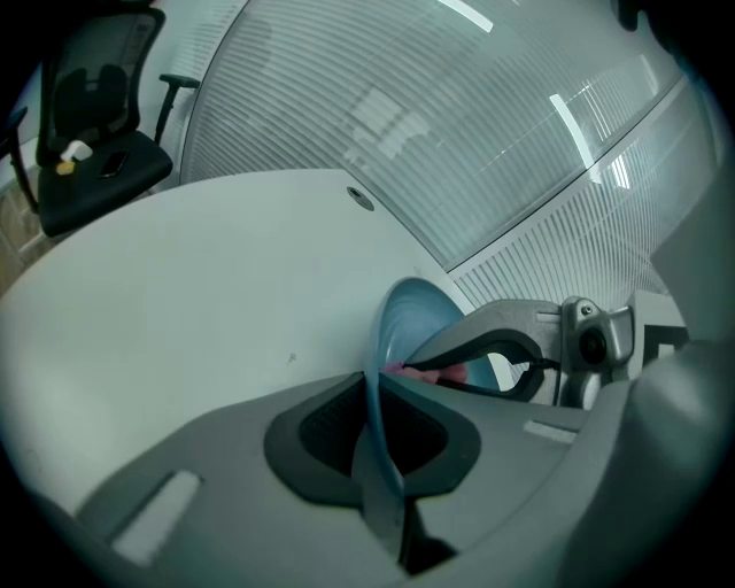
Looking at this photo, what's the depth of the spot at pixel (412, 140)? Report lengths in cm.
31.1 cm
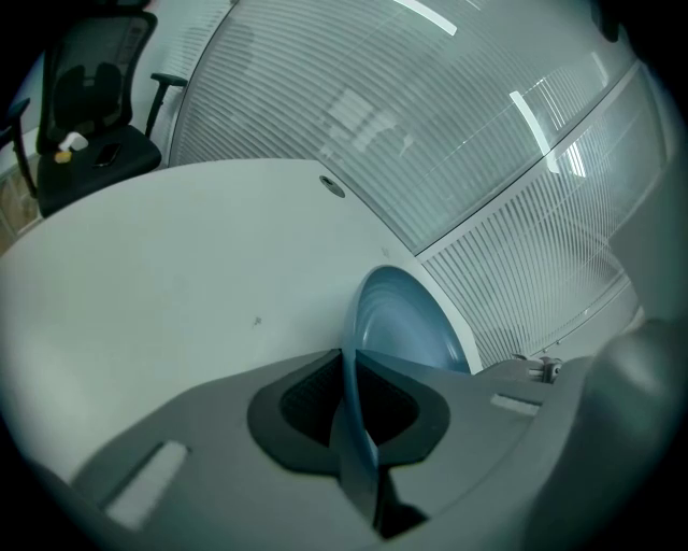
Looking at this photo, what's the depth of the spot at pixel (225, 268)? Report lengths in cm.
9.4 cm
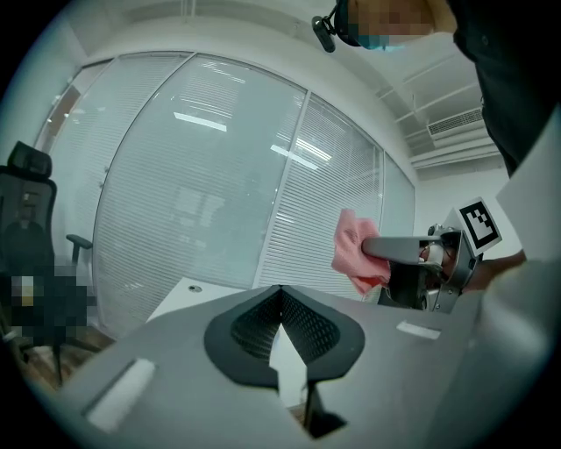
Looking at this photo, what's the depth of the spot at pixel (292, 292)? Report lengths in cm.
9.6 cm
